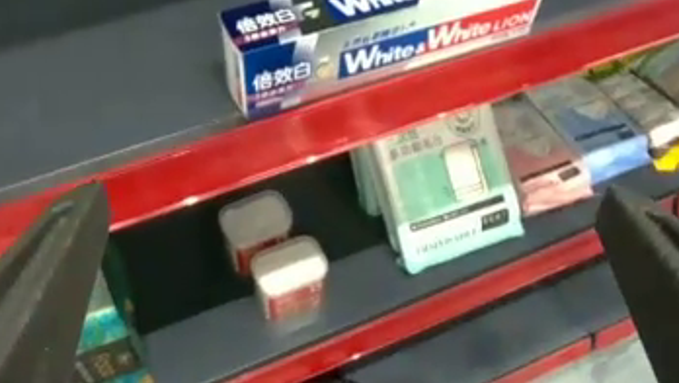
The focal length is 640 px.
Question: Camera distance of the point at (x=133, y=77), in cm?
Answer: Its depth is about 43.9cm.

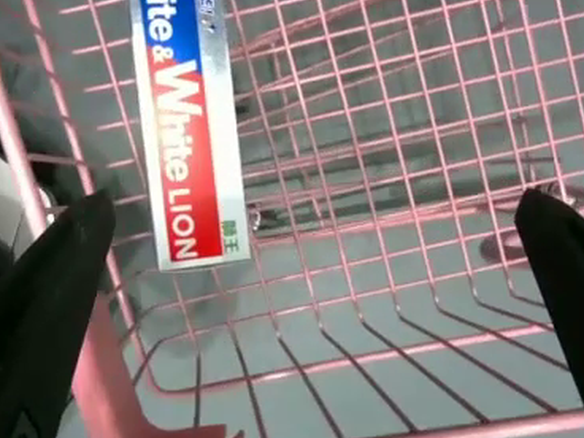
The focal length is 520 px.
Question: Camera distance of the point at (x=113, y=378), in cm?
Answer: Its depth is about 20.9cm.

